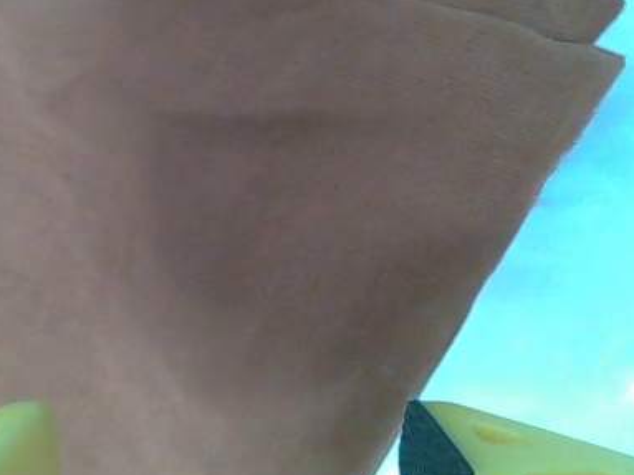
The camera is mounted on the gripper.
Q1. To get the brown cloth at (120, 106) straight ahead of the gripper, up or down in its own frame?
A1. Up

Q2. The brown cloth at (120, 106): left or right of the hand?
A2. Left

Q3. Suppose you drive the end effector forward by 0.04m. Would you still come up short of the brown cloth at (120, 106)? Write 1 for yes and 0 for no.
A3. 1

